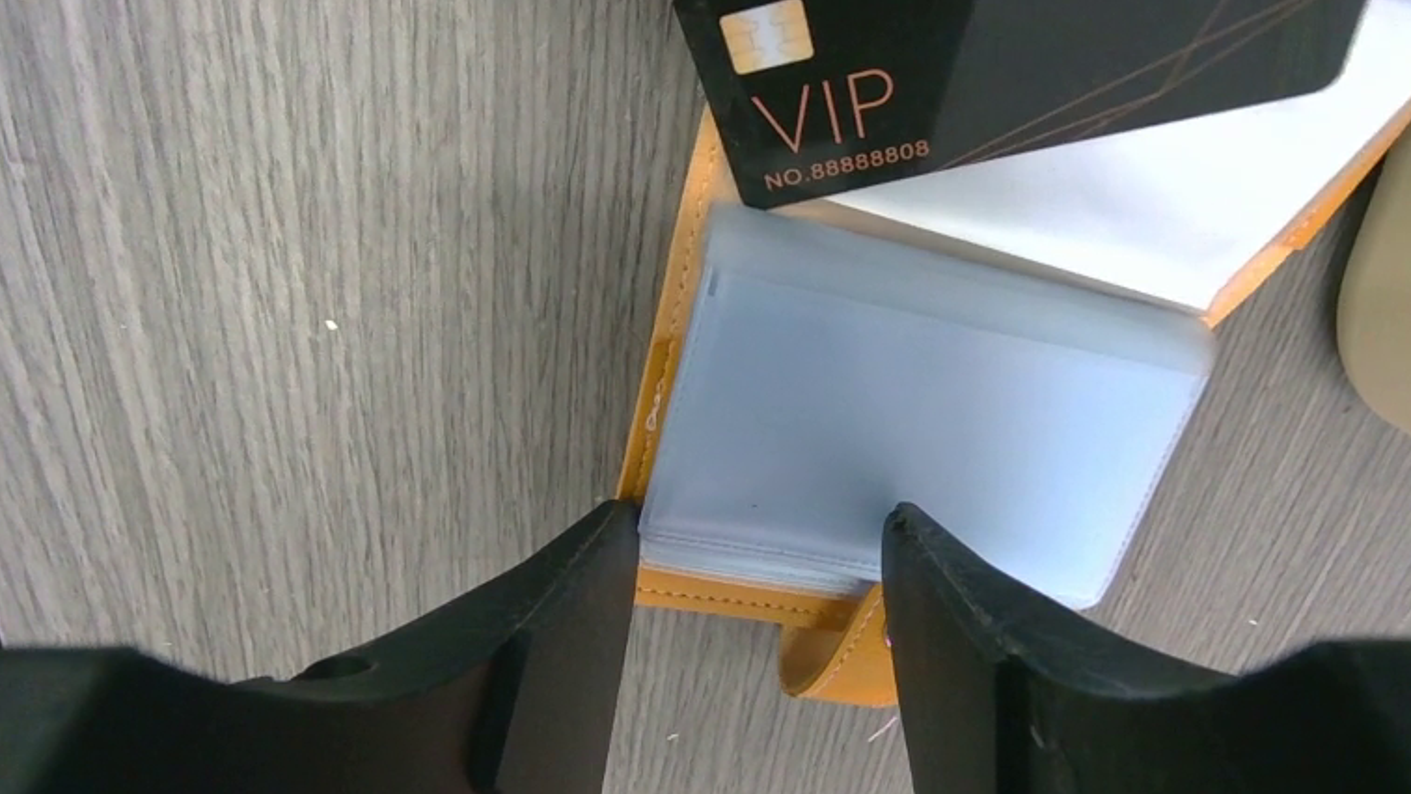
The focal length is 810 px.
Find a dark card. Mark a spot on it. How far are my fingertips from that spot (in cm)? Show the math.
Where the fingertips would meet: pixel (753, 514), depth ~ 14.9 cm
Dark card: pixel (891, 69), depth ~ 10.5 cm
Forward = object depth - fingertip depth = 10.5 - 14.9 = -4.4 cm
Right of the fingertips ~ 1.9 cm
Down from the fingertips ~ -6.3 cm
Total distance = sqrt(forward**2 + right**2 + down**2) = sqrt((-4.4)**2 + 1.9**2 + (-6.3)**2) = 7.9 cm
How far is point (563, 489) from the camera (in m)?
0.149
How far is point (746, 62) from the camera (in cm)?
10.2
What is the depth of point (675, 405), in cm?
13.1
